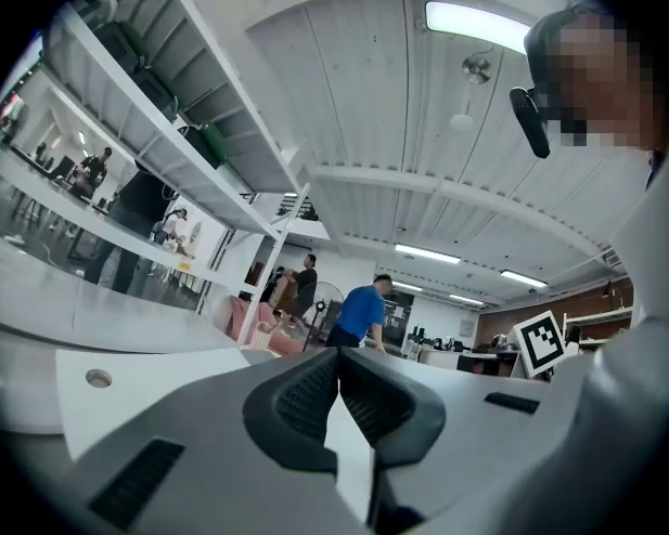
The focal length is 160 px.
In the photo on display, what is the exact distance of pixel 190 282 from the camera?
9.316 ft

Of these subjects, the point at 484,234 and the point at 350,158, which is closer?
the point at 350,158

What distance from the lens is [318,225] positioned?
4.661 metres

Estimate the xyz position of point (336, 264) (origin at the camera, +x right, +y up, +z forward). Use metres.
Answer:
(0.075, 0.095, 5.672)

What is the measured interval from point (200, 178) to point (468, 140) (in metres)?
2.401

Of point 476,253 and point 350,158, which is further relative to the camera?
point 476,253

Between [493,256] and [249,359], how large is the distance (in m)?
4.597

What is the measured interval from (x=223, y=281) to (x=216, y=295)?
730mm

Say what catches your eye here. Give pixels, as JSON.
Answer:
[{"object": "tabletop", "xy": [155, 368]}]

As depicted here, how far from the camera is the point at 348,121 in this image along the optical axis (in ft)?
5.083

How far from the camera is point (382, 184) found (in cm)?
210.3

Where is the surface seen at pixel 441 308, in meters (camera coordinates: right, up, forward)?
(4.562, -1.743, 6.097)

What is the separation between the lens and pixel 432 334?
5.945 meters

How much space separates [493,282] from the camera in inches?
152.28

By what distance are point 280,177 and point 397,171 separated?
5.383ft

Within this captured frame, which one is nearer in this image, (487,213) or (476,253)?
(487,213)

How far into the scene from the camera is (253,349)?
2.362 feet

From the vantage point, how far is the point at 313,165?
2.287 m
